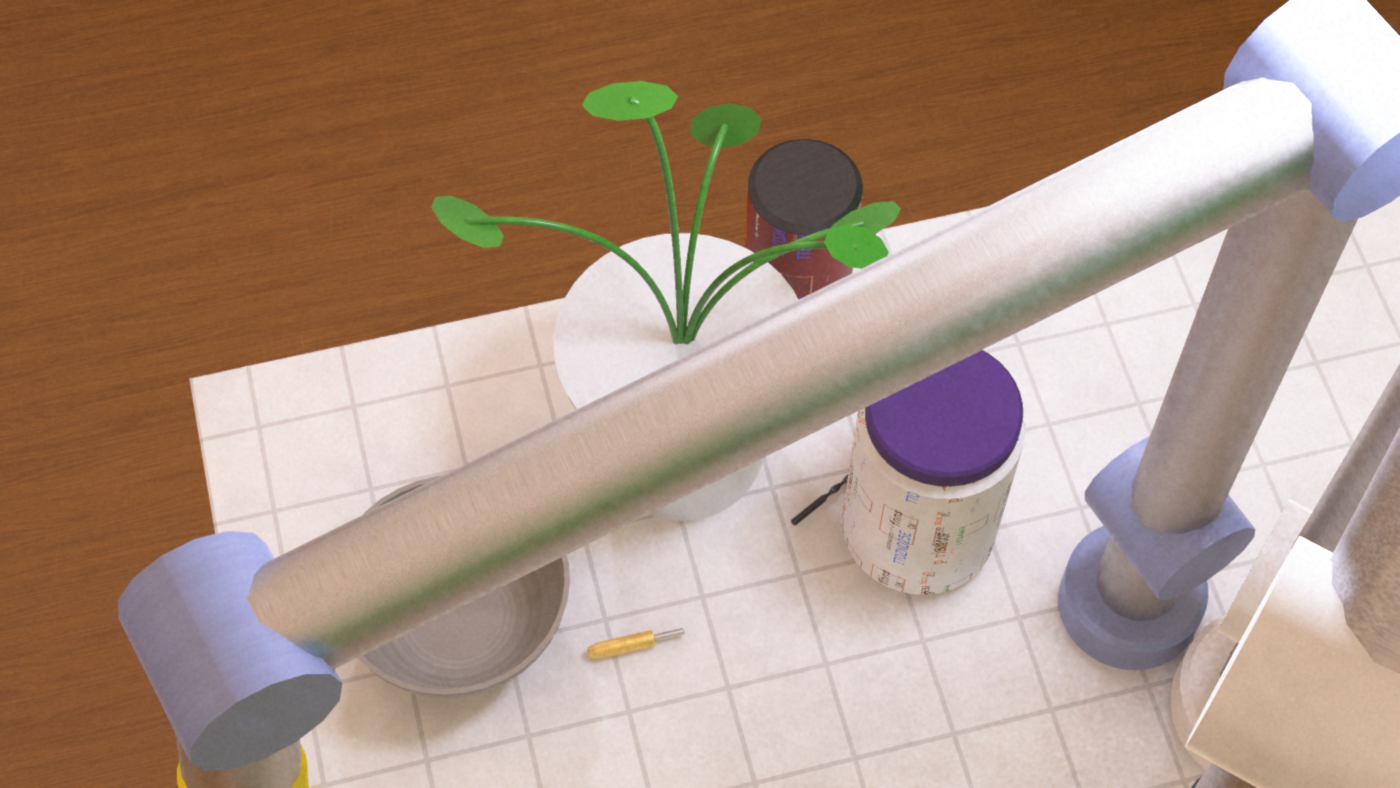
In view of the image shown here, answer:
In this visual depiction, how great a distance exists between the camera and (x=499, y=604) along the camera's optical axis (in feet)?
4.078

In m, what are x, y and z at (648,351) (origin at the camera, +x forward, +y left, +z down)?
(1.183, 0.028, -0.023)

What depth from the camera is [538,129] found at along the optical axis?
246.6 centimetres

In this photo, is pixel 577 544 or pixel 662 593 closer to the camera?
pixel 577 544

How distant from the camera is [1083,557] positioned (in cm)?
122.6

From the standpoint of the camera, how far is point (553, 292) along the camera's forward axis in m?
2.363

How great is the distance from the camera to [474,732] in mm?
1210

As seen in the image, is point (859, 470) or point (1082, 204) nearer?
point (1082, 204)

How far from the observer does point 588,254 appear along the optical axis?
238.6cm

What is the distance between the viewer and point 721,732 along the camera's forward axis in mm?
1211

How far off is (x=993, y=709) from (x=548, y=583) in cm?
26.0

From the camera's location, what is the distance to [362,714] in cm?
121.5

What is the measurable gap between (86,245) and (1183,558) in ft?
5.244

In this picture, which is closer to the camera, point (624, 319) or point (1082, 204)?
point (1082, 204)

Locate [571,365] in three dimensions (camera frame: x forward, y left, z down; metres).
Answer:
(1.179, 0.070, -0.015)

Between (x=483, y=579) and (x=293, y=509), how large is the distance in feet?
1.636

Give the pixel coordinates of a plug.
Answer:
(629, 643)

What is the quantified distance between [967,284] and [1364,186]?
0.499 ft
